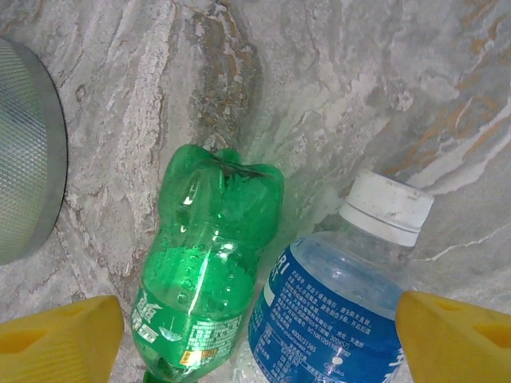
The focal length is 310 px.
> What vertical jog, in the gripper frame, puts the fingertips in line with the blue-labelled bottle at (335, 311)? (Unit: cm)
0.9 down
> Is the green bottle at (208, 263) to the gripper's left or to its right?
left
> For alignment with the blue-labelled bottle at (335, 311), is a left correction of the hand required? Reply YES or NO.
NO.
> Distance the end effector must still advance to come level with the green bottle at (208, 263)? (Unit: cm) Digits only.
4.2
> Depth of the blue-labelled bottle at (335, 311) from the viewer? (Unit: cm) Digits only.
10.5
